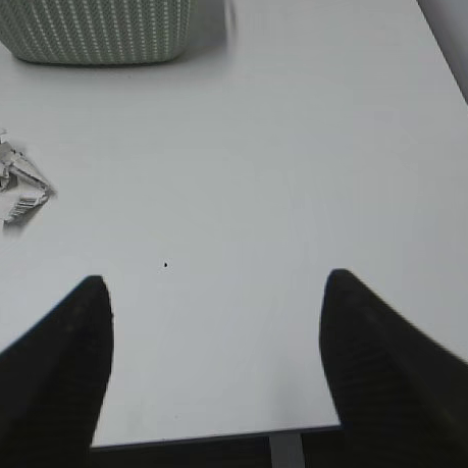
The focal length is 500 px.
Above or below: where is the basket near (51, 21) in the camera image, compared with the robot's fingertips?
above
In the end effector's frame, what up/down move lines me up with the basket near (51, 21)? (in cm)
3.9 cm up
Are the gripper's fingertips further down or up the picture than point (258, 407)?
up
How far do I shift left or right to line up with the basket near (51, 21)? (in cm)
13.6 cm left
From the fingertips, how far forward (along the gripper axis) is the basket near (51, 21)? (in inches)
approximately 14.1 in
